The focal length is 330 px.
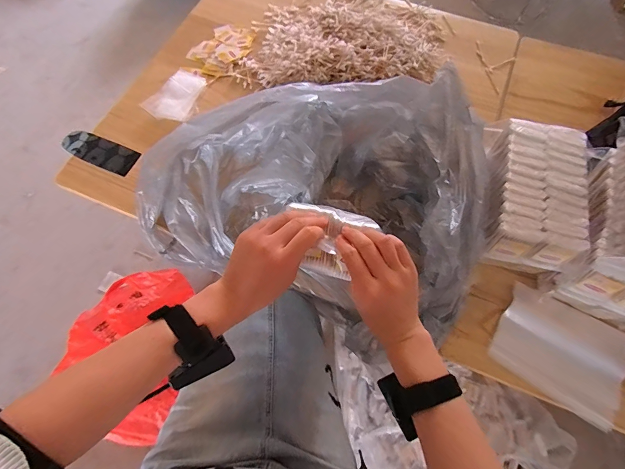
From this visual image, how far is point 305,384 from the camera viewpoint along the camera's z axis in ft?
1.67

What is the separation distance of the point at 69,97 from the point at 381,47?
52.87 inches

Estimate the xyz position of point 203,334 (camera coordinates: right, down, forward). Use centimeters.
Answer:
(-11.0, 10.1, 33.5)

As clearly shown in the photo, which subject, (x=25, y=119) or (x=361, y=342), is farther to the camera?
(x=25, y=119)

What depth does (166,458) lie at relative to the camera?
1.562 feet

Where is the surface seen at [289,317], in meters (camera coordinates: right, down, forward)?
(-0.037, 0.138, 0.552)

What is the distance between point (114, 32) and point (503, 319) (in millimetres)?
1858

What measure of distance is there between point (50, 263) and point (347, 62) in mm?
1142

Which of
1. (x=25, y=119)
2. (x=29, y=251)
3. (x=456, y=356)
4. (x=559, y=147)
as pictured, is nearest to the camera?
(x=559, y=147)

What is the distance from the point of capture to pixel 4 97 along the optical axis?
1.34m

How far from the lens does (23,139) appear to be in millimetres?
1308

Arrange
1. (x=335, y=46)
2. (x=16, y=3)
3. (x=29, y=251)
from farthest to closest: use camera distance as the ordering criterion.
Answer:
(x=16, y=3)
(x=29, y=251)
(x=335, y=46)

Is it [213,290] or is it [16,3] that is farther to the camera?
[16,3]

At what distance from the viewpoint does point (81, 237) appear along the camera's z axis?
113.9 cm

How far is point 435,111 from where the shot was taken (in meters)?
0.51

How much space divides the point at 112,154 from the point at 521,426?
1147 mm

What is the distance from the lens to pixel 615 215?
0.44m

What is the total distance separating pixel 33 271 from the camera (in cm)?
111.3

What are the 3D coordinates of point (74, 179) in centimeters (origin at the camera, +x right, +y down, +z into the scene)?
(-45.8, -10.7, 64.1)

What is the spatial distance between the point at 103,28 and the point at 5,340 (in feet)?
4.47

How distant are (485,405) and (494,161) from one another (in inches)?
26.74

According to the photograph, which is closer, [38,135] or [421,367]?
[421,367]

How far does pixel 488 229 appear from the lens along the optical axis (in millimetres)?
494
